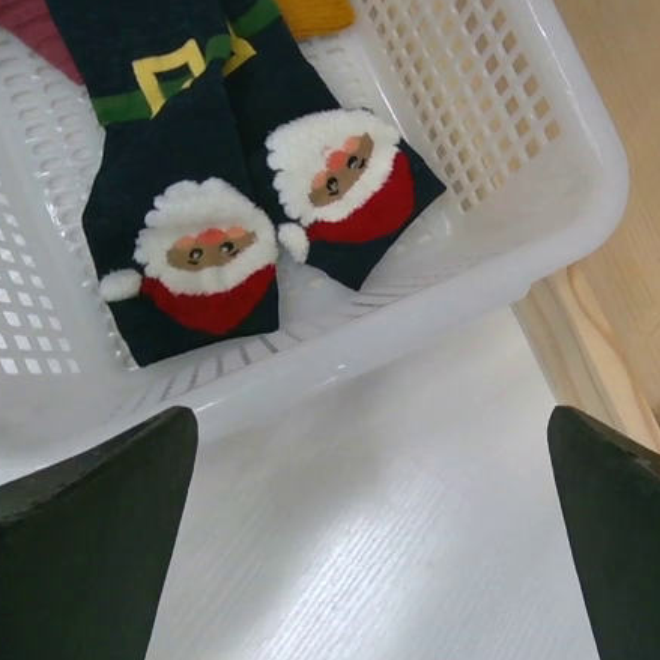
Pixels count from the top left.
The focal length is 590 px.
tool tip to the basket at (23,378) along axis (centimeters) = 4.9
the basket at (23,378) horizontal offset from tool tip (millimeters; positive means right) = -131
